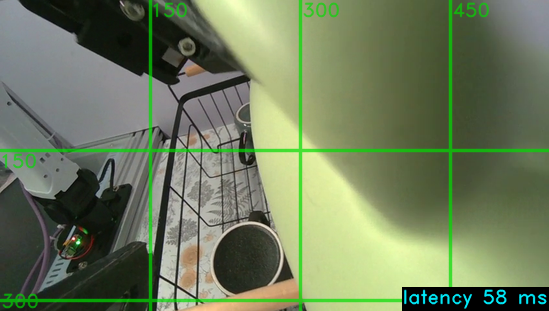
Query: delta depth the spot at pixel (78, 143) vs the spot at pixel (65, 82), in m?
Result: ~0.137 m.
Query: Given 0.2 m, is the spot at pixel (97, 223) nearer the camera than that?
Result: No.
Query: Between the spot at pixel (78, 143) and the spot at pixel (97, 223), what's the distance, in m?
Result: ~0.413 m.
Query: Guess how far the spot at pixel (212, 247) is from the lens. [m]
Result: ~0.481 m.
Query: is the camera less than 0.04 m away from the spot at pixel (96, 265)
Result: No.
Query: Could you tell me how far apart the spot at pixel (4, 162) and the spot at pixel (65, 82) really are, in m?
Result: ~0.368 m.
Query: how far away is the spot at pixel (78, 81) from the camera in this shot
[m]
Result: ~0.680 m.
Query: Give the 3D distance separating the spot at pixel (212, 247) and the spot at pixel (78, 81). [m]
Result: ~0.549 m.
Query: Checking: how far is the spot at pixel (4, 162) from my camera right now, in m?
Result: ~0.395 m.
